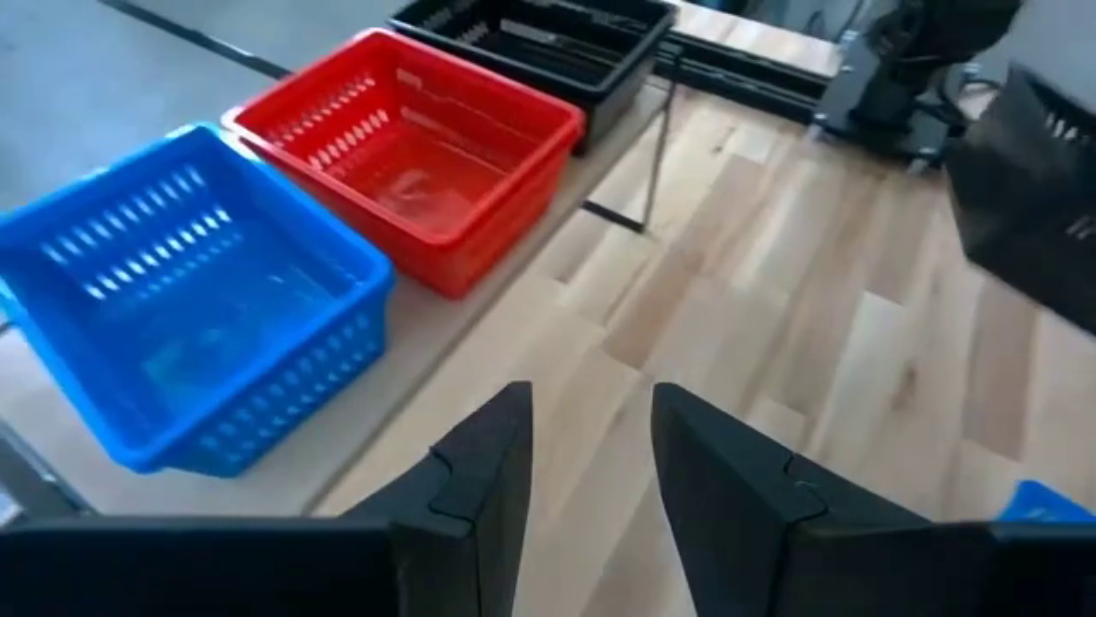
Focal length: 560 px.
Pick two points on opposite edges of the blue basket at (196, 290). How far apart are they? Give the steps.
Actual size: about 14.7 cm
Edge pixels: (107, 168), (297, 422)
Apparent size = sqrt((297 - 107)^2 + (422 - 168)^2) = 317 px
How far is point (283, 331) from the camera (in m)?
0.282
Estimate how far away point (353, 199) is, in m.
0.254
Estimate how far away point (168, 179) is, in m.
0.273
